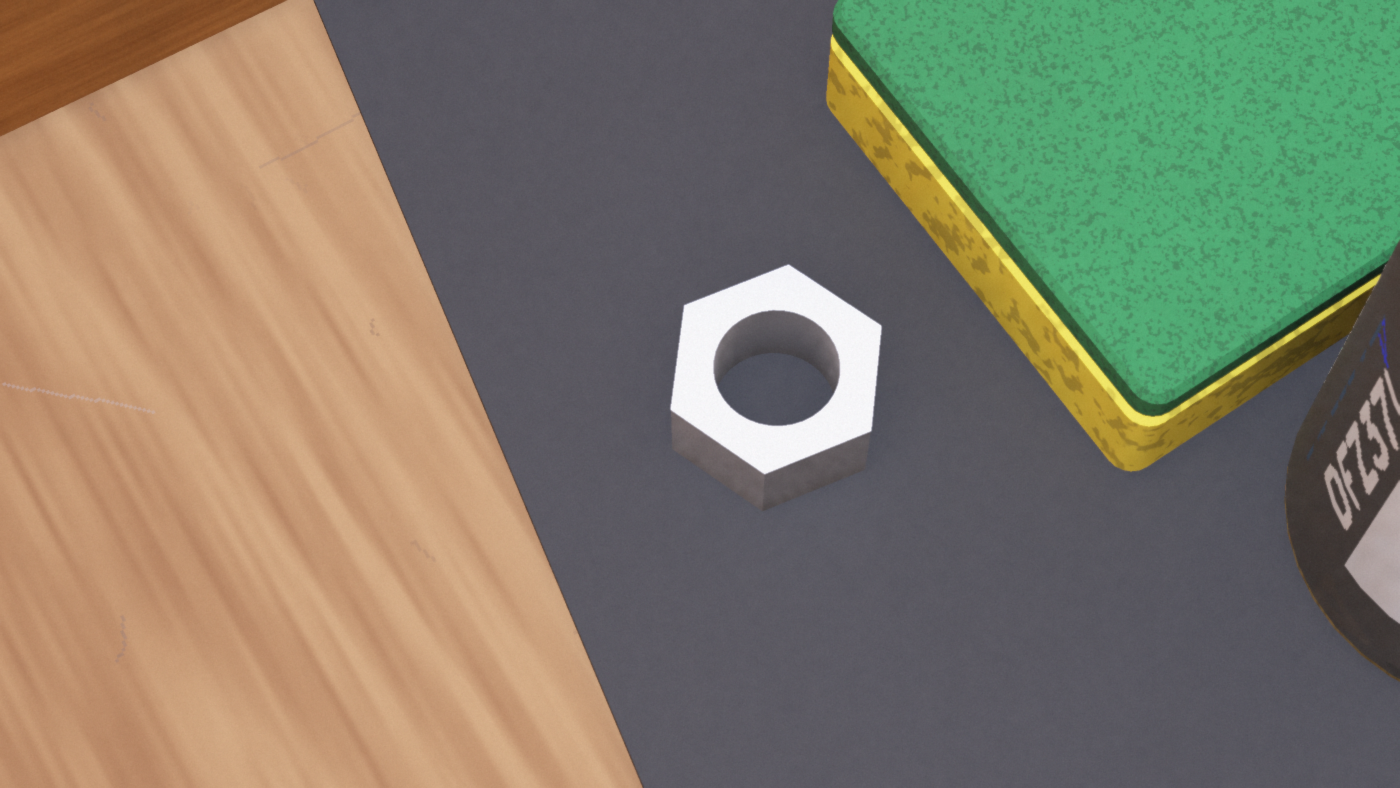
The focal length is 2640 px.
Tell me the distance between the nut at (x=788, y=329) and the spot at (x=25, y=75). Reply in plain English. Going straight from the nut at (x=788, y=329) to the spot at (x=25, y=75) covers 11.0 centimetres.
depth of the nut at (x=788, y=329)
Reply in plain English. The camera sees the nut at (x=788, y=329) at a depth of 34.9 centimetres.
The spot at (x=68, y=181) is how far from the spot at (x=1397, y=498)? Reply in plain English. In the real scene, the spot at (x=1397, y=498) and the spot at (x=68, y=181) are separated by 18.6 centimetres, point to point.
Are the camera and the spot at (x=1106, y=210) separated by more than 19 centimetres? Yes.
the depth at the spot at (x=1009, y=277)? Reply in plain English. The distance between the camera and the spot at (x=1009, y=277) comes out to 34.3 centimetres.
how far away is the spot at (x=1333, y=65) from the camera in this shot
Reply in plain English. The spot at (x=1333, y=65) is at a depth of 34.5 centimetres.
How far apart, point to point, are the spot at (x=1243, y=371) and the spot at (x=1106, y=210)? Reply in plain English. Measured point to point, the spot at (x=1243, y=371) and the spot at (x=1106, y=210) are 2.7 centimetres apart.
How much extra depth does the spot at (x=25, y=75) have over the spot at (x=1397, y=498)? Reply in plain English. The depth gap between the spot at (x=1397, y=498) and the farther spot at (x=25, y=75) is 6.1 centimetres.
